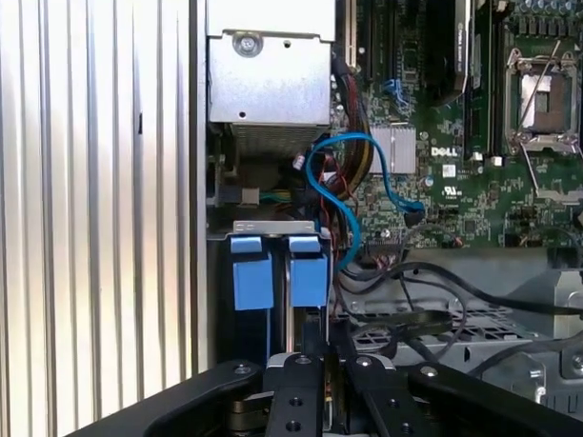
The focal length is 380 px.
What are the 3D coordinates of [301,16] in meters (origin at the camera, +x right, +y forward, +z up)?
(0.005, 0.190, 0.102)

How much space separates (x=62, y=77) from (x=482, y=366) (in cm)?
41.0

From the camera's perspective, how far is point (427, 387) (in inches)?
3.79

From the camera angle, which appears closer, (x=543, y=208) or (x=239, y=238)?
(x=239, y=238)

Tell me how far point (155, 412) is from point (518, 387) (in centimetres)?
24.4

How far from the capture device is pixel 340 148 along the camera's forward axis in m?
0.305

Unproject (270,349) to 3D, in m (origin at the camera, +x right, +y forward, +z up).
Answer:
(-0.014, 0.238, -0.083)

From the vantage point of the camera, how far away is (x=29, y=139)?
1.059 feet

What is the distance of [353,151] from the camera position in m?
0.282

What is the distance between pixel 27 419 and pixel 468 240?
1.428ft

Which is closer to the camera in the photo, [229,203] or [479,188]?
[229,203]

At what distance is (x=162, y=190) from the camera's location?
1.118 feet

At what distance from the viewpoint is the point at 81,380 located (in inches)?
13.18

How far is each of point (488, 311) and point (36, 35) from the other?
0.478 meters

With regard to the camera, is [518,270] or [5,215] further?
[518,270]

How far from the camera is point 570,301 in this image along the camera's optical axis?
28.8cm

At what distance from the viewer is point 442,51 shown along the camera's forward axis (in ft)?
0.991
